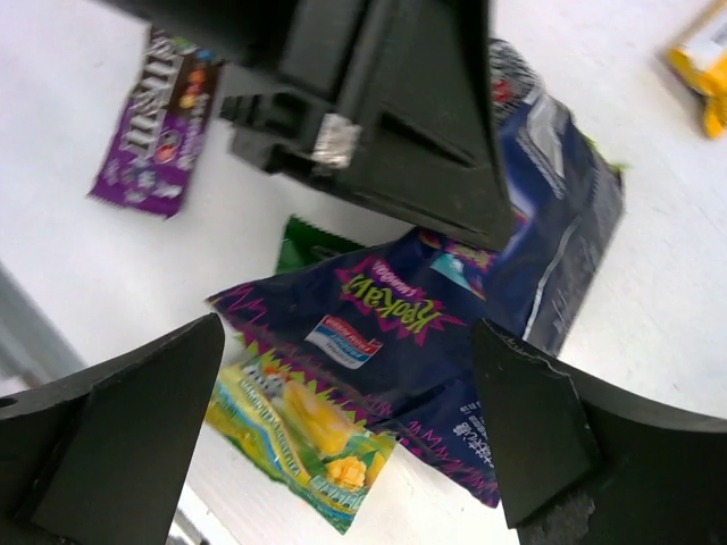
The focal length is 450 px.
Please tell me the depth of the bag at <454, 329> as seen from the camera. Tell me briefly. Somewhere near 17.2 centimetres.
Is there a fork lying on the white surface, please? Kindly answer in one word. No
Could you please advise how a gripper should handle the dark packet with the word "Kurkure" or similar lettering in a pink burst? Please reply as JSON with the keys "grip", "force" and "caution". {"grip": "pinch the packet gently between the fingers", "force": "light", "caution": "avoid crushing the contents or tearing the wrapper"}
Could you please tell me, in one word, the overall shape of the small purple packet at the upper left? Rectangular
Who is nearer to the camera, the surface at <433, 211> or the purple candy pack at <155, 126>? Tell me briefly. The surface at <433, 211> is the nearer one.
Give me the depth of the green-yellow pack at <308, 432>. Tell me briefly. 25.9 centimetres or so.
